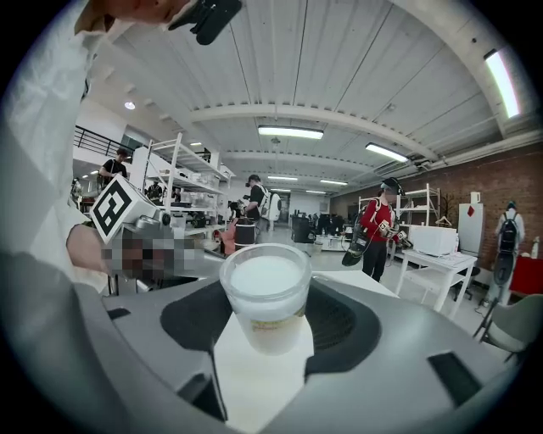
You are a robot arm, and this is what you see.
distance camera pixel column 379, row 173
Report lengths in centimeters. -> The depth is 350.6 cm.
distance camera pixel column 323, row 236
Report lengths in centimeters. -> The depth is 358.3 cm.
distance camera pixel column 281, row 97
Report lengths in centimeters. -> The depth is 163.3 cm.
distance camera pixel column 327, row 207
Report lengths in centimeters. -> The depth is 550.0 cm.
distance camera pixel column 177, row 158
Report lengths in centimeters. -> The depth is 182.2 cm.
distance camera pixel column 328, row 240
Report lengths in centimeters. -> The depth is 357.4 cm.
